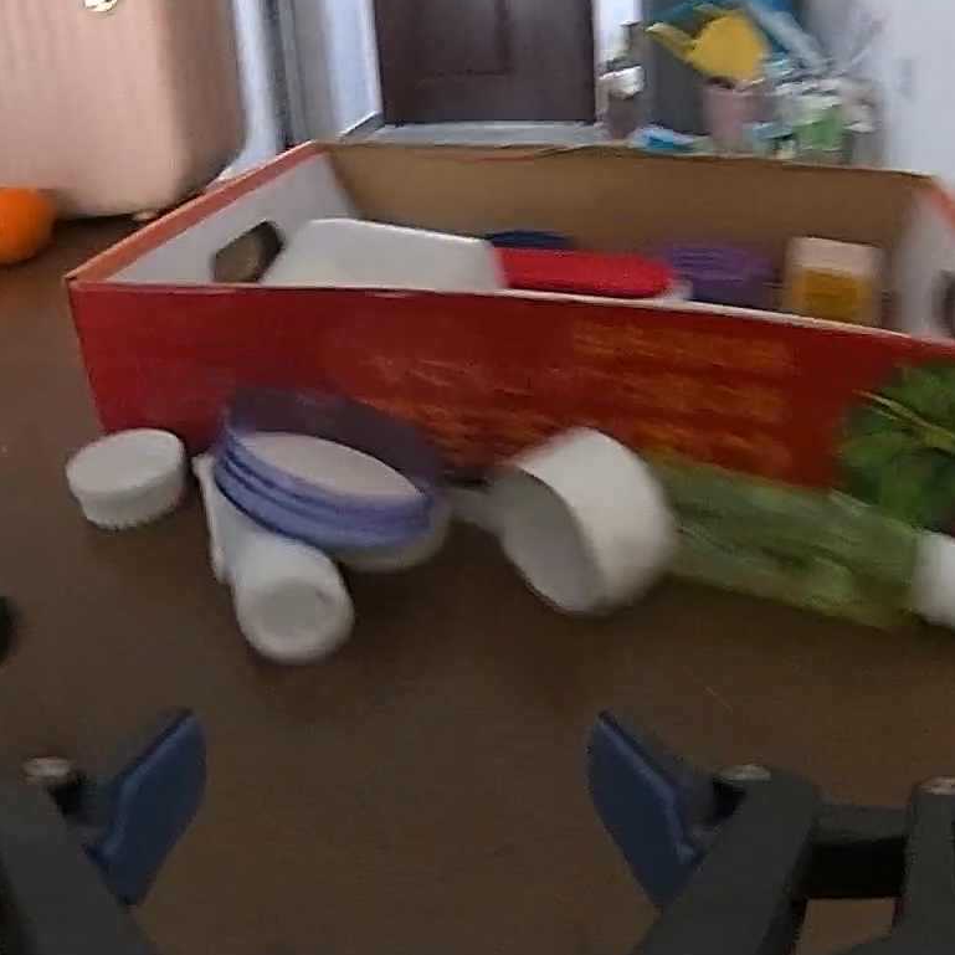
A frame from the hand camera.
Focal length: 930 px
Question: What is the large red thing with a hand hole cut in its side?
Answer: It is an open cardboard box with a printed front.

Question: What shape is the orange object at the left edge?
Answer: Round, like a ball

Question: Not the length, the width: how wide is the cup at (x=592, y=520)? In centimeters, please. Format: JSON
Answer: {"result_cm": 4.8}

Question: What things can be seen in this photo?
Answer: There is an open box with items inside, several white and purple objects in front of it, an orange object at the left, a dark door, some clutter in the background, and two gripper fingers with blue pads.

